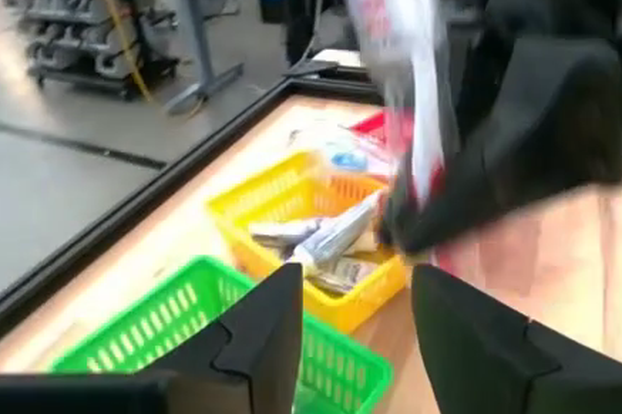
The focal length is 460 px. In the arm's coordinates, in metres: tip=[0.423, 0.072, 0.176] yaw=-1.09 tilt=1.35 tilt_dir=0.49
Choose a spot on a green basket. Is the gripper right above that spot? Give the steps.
Green basket: pixel (345, 373)
Where the gripper would land: below the picture
Offset right in the picture ≈ -0.003 m
Offset up in the picture ≈ 0.081 m
Picture right, in the arm's axes = (cos(yaw), sin(yaw)) = (cos(-1.09), sin(-1.09)) = (0.462, -0.887)
Picture up, in the arm's axes = (-sin(yaw), cos(yaw)) = (0.887, 0.462)
Move = offset right × picture right + offset up × picture up = -0.003 × (0.462, -0.887) + 0.081 × (0.887, 0.462) = (0.070, 0.040) m
Goal = tip + move = (0.423, 0.072) + (0.070, 0.040) = (0.493, 0.112) m
Distance to move = √(0.070² + 0.040²) = 0.081 m
Lined up (within 0.02 m)? 0.081 ≥ 0.02, so no
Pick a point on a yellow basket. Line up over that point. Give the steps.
Yellow basket: pixel (293, 191)
Where the gripper would land: below the picture
Offset right in the picture ≈ -0.039 m
Offset up in the picture ≈ 0.269 m
Picture right, in the arm's axes = (cos(yaw), sin(yaw)) = (cos(-1.09), sin(-1.09)) = (0.462, -0.887)
Picture up, in the arm's axes = (-sin(yaw), cos(yaw)) = (0.887, 0.462)
Move = offset right × picture right + offset up × picture up = -0.039 × (0.462, -0.887) + 0.269 × (0.887, 0.462) = (0.221, 0.159) m
Goal = tip + move = (0.423, 0.072) + (0.221, 0.159) = (0.644, 0.231) m
Distance to move = √(0.221² + 0.159²) = 0.272 m
Lined up already (within 0.02 m)? 0.272 ≥ 0.02, so no
